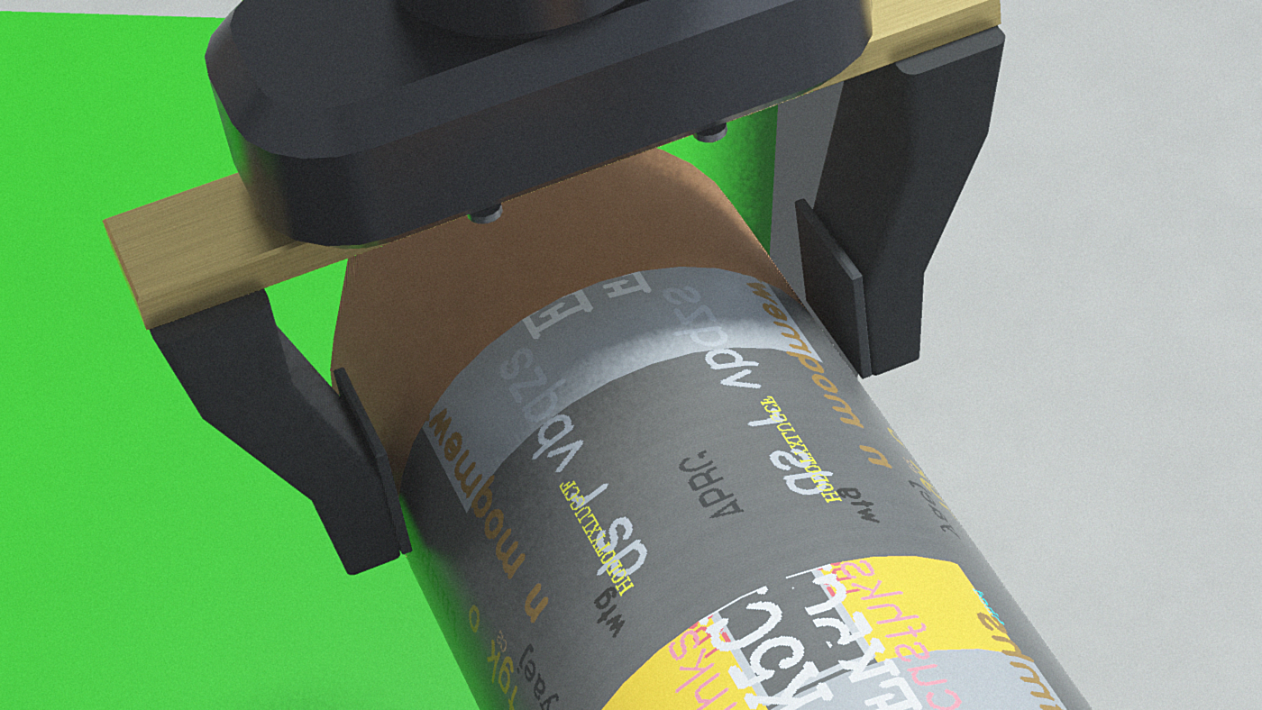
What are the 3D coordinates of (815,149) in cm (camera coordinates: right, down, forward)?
(4.1, -4.6, 62.6)

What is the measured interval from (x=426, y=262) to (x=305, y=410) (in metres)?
0.047

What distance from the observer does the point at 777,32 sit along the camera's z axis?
38.0 cm

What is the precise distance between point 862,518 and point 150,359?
49.1cm

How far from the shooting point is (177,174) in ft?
2.905

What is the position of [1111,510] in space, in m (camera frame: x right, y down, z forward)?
(0.318, 0.103, 1.855)

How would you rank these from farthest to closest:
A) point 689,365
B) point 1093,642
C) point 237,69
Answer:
1. point 1093,642
2. point 689,365
3. point 237,69

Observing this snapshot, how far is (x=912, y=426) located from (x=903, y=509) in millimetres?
1514

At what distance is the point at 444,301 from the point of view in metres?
0.433

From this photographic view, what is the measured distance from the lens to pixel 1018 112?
6.744ft

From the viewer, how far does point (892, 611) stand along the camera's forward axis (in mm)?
371

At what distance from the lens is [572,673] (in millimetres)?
383

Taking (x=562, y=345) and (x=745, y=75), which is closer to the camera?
(x=745, y=75)

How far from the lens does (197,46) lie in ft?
3.007

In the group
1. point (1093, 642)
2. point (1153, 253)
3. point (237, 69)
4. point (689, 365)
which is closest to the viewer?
point (237, 69)

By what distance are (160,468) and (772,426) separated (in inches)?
17.78

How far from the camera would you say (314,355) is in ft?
2.765

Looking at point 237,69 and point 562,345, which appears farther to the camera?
point 562,345

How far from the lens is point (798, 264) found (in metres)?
0.608

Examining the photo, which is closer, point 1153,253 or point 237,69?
point 237,69

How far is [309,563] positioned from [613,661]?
1.417ft

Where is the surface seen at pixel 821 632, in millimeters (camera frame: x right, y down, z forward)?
(25, 36, 367)

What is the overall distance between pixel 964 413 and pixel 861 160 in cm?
148.8
